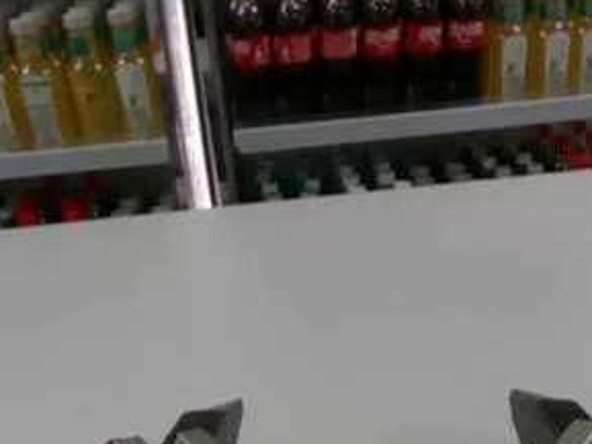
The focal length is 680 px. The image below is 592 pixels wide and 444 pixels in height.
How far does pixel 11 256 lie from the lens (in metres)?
0.567

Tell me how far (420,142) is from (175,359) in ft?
3.494

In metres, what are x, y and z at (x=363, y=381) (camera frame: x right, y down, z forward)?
(0.038, 0.089, 0.370)

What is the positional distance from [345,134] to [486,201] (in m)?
0.563

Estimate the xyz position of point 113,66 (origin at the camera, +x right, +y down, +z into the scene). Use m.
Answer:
(-0.282, -0.242, 1.117)

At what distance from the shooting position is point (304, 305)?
452mm

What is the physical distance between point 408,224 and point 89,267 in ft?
0.829

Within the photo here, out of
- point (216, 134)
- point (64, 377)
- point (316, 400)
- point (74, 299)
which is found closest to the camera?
point (316, 400)

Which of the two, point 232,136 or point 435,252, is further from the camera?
point 232,136

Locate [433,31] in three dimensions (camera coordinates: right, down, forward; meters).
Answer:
(0.225, -0.308, 1.105)

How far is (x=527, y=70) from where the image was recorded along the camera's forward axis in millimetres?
1141

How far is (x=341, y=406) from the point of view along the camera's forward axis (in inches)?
13.92

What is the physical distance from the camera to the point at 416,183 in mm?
1254

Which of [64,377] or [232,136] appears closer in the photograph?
[64,377]

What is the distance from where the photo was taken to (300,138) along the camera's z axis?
1.126 meters

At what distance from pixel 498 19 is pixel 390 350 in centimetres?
87.2

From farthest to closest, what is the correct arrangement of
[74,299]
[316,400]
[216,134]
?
[216,134]
[74,299]
[316,400]

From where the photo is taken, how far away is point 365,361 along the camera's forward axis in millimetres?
389

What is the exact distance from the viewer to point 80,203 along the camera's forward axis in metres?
1.224

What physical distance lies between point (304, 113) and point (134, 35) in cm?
28.8

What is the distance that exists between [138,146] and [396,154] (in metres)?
0.525

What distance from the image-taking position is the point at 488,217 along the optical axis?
554mm

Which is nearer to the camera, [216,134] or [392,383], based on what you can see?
[392,383]
